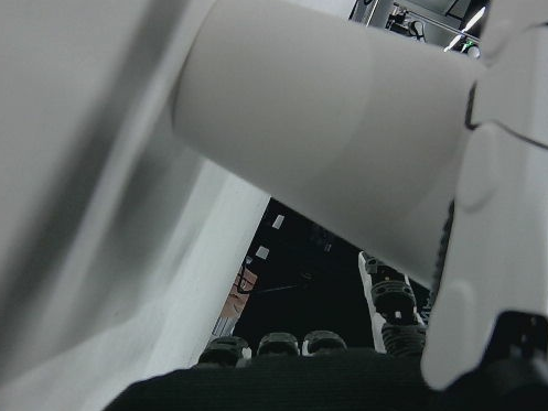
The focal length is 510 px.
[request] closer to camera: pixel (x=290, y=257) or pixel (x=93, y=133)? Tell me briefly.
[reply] Pixel (x=93, y=133) is closest.
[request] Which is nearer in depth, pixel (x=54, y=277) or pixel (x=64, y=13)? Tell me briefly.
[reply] Pixel (x=64, y=13) is the nearer one.
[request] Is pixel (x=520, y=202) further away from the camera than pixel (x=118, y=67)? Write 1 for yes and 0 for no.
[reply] 0
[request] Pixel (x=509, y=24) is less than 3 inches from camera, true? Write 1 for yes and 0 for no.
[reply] 0
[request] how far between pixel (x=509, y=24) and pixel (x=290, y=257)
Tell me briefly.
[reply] Approximately 29.0 inches.
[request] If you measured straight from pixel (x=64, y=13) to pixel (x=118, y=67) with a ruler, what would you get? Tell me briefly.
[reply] About 1.1 inches apart.
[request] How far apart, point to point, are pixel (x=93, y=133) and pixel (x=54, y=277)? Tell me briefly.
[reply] Straight line: 1.5 inches.
